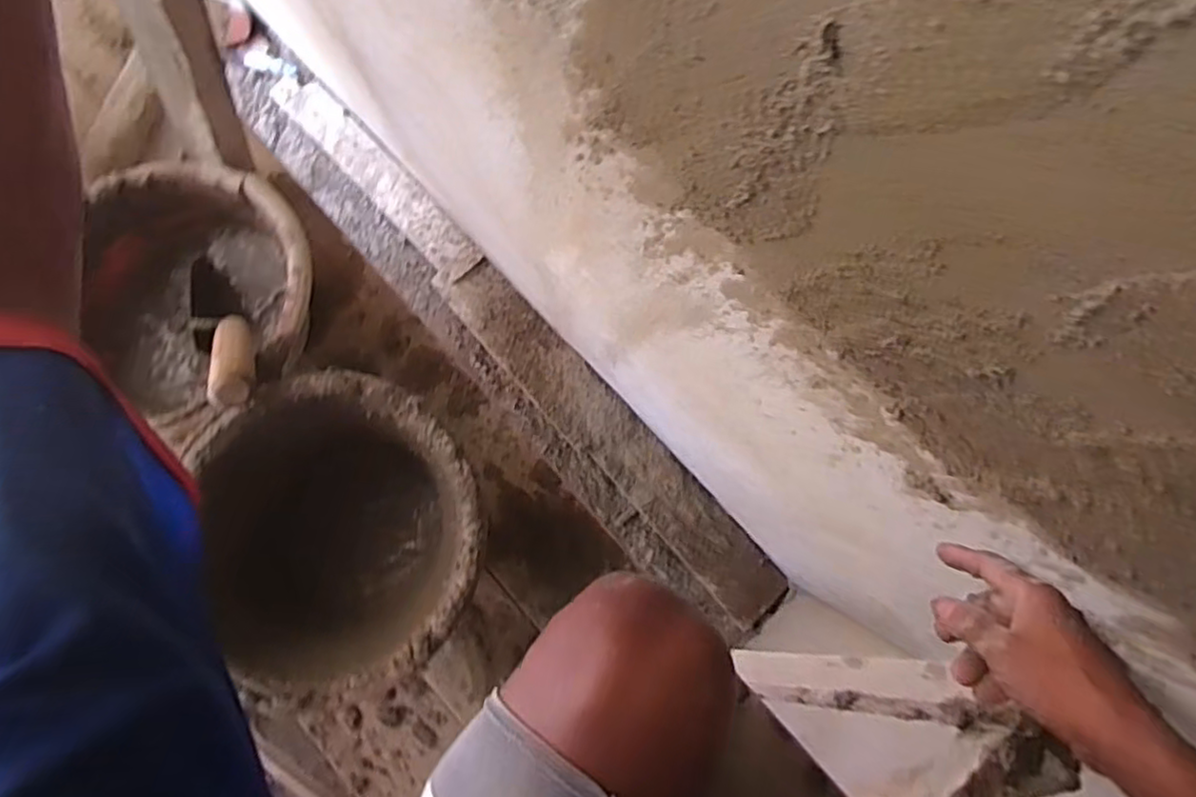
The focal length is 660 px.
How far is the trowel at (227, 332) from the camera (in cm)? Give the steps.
Edges: (207, 258), (238, 406)
Real size ≈ 13.7 cm
Apparent size = √((238 - 207)² + (406 - 258)²) = 151 px
Depth = focal length × real size / apparent size = 660 × 13.7 / 151 = 59.9 cm
